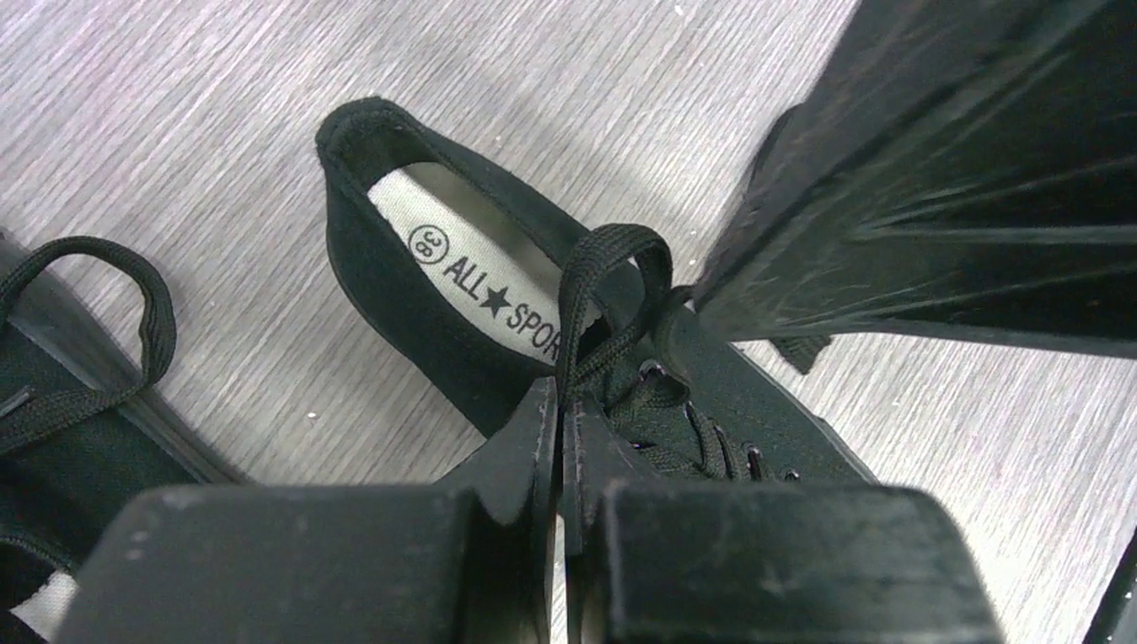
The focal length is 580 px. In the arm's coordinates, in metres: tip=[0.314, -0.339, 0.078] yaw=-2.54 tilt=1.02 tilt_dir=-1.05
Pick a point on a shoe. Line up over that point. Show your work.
Shoe: at (452, 244)
Going straight down, the gripper lands at: (534, 398)
Error right in the picture: about -0.029 m
Error up in the picture: about 0.046 m
Picture right, in the arm's axes = (cos(yaw), sin(yaw)) = (cos(-2.54), sin(-2.54)) = (-0.824, -0.566)
Picture up, in the arm's axes = (-sin(yaw), cos(yaw)) = (0.566, -0.824)
Move = error right * picture right + error up * picture up = -0.029 * (-0.824, -0.566) + 0.046 * (0.566, -0.824) = (0.050, -0.021) m
Goal = tip + move = (0.314, -0.339) + (0.050, -0.021) = (0.364, -0.360) m
Length of the move = sqrt(0.050^2 + (-0.021)^2) = 0.054 m
Lined up before the move (within 0.02 m)? 0.054 >= 0.02, so no
